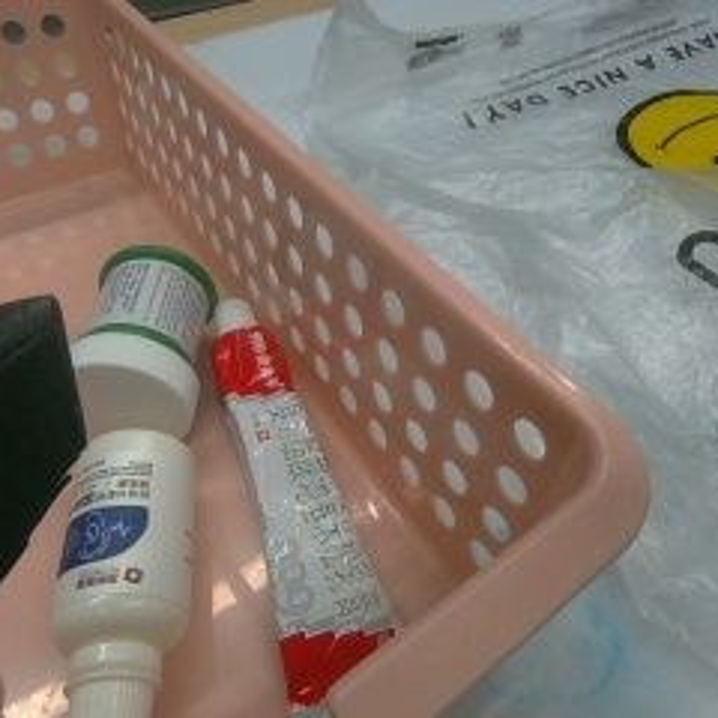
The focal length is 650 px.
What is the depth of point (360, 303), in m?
0.17
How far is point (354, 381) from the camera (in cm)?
18.5
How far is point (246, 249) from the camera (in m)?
0.22
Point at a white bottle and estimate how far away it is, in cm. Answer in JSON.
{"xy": [124, 584], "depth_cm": 14.5}
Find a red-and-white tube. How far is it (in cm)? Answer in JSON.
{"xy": [333, 620], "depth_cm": 16.0}
